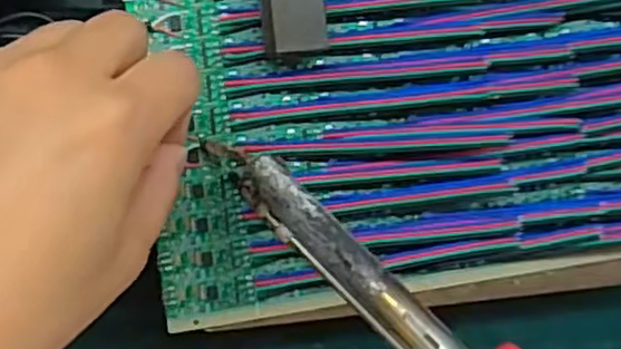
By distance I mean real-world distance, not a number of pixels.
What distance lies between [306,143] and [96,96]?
10.4 centimetres

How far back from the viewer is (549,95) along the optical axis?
0.29 metres

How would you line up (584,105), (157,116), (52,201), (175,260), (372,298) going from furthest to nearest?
(584,105)
(175,260)
(372,298)
(157,116)
(52,201)

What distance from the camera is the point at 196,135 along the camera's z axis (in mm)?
264

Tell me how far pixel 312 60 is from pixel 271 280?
8.1cm

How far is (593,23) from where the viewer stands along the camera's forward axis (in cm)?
30.3

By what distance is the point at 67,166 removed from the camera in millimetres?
178

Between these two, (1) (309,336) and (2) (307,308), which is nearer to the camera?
(2) (307,308)

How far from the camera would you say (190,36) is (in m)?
0.26

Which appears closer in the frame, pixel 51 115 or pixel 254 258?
pixel 51 115

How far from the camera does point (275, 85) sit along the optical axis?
0.893ft

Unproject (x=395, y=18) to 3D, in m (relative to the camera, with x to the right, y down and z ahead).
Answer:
(0.031, -0.058, 0.283)

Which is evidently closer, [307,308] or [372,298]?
[372,298]

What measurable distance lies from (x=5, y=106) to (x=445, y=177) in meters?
0.17

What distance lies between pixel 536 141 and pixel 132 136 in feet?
0.54

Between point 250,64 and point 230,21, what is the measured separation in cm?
1.7

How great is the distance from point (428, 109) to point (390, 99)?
15mm

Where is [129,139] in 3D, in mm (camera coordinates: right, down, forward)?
(-47, -9, 189)

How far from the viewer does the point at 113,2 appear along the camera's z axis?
0.833 feet

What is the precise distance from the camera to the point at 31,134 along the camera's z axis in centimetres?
17.7

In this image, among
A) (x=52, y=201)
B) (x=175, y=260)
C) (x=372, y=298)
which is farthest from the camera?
(x=175, y=260)

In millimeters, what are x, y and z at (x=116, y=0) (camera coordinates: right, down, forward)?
(-68, -61, 254)

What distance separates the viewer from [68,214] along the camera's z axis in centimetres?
17.8
